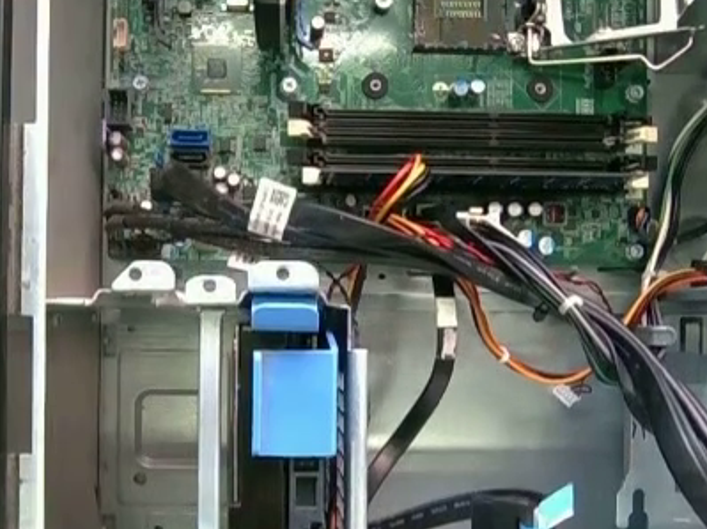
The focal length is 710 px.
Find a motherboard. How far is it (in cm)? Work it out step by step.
Pixel: (316, 29)
Opposite edges: (110, 73), (647, 73)
Apparent span = 647 - 110 = 537 px
True span ~ 24.1 cm
Distance = focal length * true span / apparent span = 710 * 24.1 / 537 = 31.9 cm
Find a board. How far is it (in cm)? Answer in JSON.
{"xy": [190, 68], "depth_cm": 31.3}
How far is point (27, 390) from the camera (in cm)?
16.1
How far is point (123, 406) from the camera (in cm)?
32.4
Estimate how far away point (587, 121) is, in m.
0.309
